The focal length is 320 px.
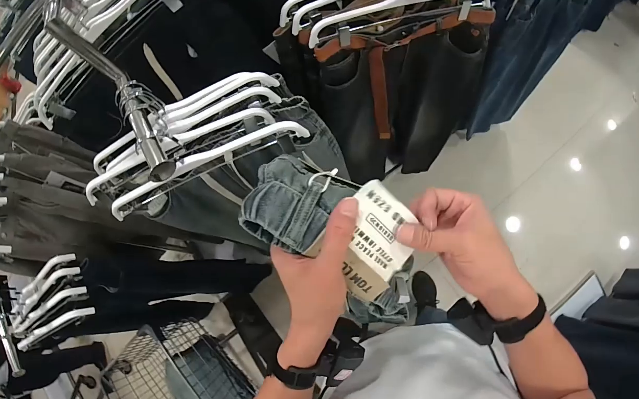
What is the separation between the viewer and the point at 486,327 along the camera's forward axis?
0.303 m

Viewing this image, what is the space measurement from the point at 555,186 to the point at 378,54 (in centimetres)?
137.4

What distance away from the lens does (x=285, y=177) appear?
0.909 feet

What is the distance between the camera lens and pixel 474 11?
1.667ft

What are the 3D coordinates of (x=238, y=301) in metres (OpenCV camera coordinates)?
(-0.415, 0.502, 1.528)

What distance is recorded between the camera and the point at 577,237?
1275mm

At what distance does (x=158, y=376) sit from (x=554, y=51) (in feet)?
6.337

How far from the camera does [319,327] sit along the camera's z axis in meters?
0.274

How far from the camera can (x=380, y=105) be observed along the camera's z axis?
2.602 feet

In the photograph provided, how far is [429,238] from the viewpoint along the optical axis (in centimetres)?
27.1

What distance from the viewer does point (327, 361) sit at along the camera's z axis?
316mm

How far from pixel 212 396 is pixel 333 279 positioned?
712 mm

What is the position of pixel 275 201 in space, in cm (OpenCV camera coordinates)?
(-3.6, 0.1, 26.0)

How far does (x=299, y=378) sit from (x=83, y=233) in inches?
35.54

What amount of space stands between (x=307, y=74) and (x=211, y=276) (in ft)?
3.675

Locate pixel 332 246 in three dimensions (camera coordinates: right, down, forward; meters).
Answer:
(0.011, 0.038, 0.263)

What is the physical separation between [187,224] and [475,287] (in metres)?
0.607

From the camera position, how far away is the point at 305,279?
26.9cm
